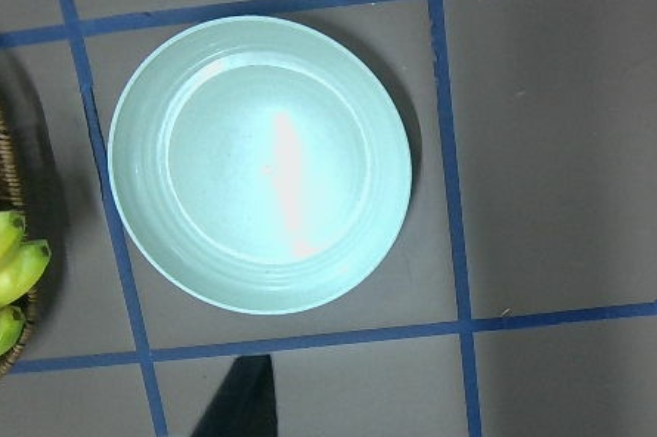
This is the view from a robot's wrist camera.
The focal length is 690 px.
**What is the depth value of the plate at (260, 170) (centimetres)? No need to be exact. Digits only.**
47

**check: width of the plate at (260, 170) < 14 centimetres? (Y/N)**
N

